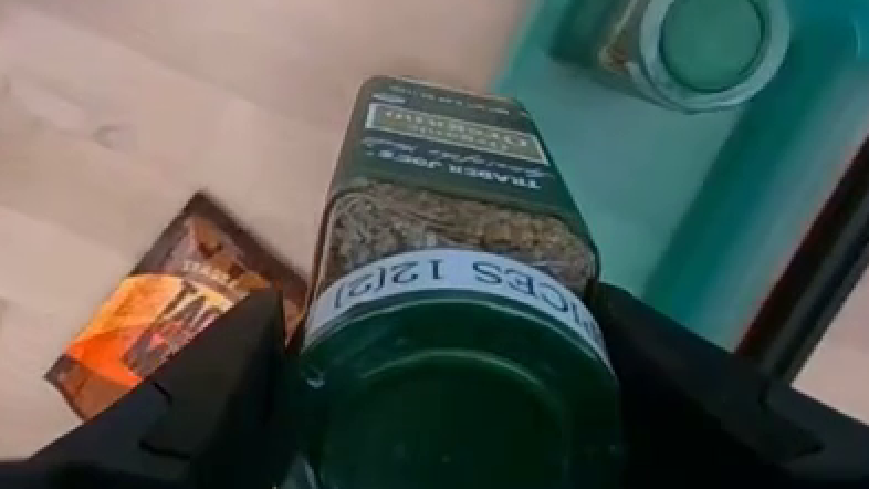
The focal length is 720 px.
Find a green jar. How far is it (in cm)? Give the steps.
Position in the image: (447, 302)
Opposite edges: (305, 320), (607, 352)
Size in pixels = sqrt((607 - 305)**2 + (352 - 320)**2) = 304 px
Actual size ~ 3.6 cm
Distance = focal length * actual size / size in pixels = 720 * 3.6 / 304 = 8.5 cm
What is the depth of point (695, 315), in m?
0.302
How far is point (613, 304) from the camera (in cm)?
9.7
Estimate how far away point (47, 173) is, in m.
0.335
